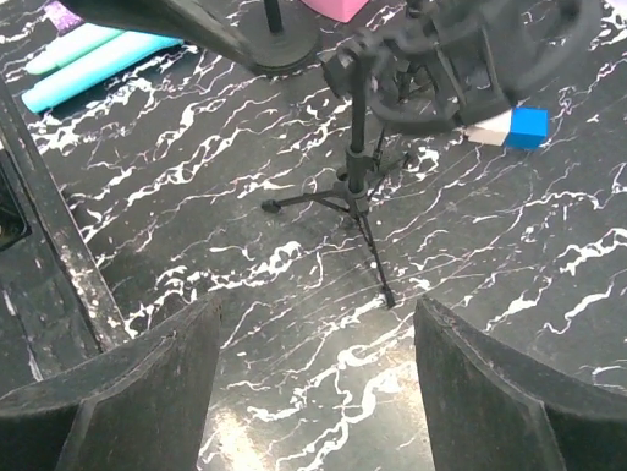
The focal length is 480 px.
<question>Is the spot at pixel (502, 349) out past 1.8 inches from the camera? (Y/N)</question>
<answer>Y</answer>
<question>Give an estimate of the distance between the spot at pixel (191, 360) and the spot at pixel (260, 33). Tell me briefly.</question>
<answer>~22.4 inches</answer>
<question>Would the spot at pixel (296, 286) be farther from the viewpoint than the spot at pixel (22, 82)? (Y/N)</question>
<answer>N</answer>
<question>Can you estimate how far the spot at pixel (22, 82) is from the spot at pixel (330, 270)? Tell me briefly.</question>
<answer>~18.8 inches</answer>
